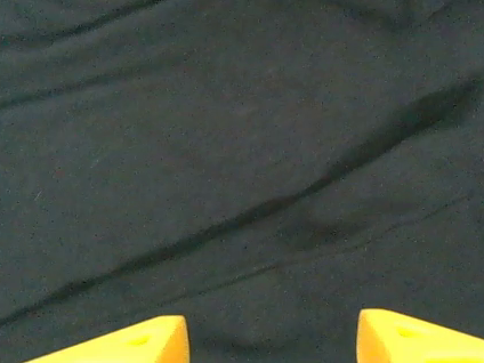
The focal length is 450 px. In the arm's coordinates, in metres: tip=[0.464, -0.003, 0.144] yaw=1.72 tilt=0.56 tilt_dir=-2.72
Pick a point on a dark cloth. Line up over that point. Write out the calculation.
Dark cloth: pixel (244, 112)
Spot straight below the gripper: (314, 261)
Offset right in the picture ~ -0.033 m
Offset up in the picture ~ 0.075 m
Picture right, in the arm's axes = (cos(yaw), sin(yaw)) = (cos(1.72), sin(1.72)) = (-0.149, 0.989)
Picture up, in the arm's axes = (-sin(yaw), cos(yaw)) = (-0.989, -0.149)
Move = offset right * picture right + offset up * picture up = -0.033 * (-0.149, 0.989) + 0.075 * (-0.989, -0.149) = (-0.069, -0.044) m
Target = tip + move = (0.464, -0.003) + (-0.069, -0.044) = (0.395, -0.047) m
Length of the move = sqrt((-0.069)**2 + (-0.044)**2) = 0.082 m
Lined up before moving (within 0.02 m)? 0.082 >= 0.02, so no
